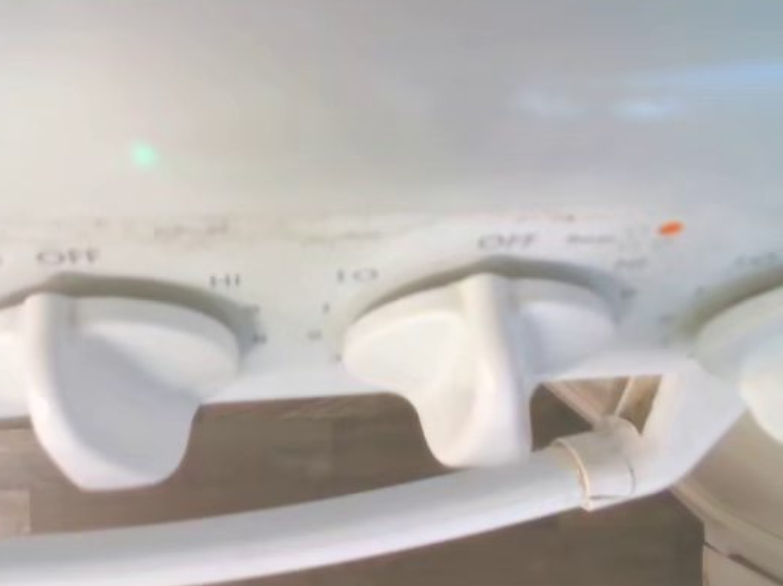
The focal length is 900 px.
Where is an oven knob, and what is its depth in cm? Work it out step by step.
Position in the image: (112, 375)
Opposite edges: (41, 443), (131, 299)
Apparent span = sqrt((131 - 41)**2 + (443 - 299)**2) = 170 px
True span ~ 2.6 cm
Distance = focal length * true span / apparent span = 900 * 2.6 / 170 = 13.8 cm
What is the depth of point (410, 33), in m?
0.112
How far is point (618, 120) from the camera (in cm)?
12.1
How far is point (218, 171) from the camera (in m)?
0.121
